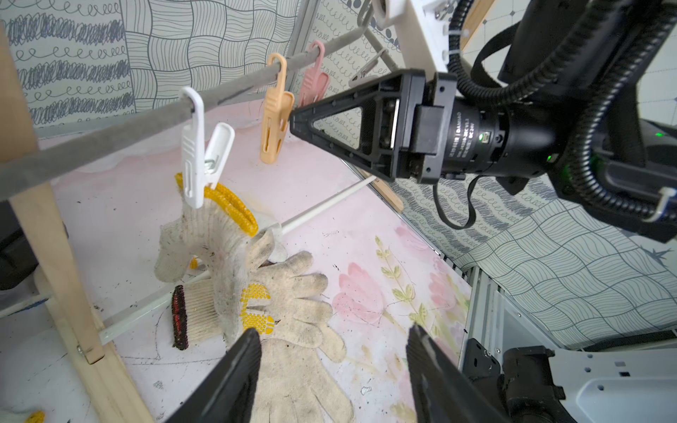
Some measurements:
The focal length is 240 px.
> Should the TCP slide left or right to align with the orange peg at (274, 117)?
Left
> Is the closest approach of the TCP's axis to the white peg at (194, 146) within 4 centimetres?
Nope
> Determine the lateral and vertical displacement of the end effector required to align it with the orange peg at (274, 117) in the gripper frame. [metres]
Left: 0.043 metres, then up: 0.064 metres
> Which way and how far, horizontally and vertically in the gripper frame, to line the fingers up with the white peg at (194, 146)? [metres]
Left: 0.078 metres, then up: 0.055 metres
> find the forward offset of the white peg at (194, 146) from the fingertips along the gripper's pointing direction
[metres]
Roughly 0.071 metres
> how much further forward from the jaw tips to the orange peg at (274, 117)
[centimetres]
Roughly 11.9 centimetres
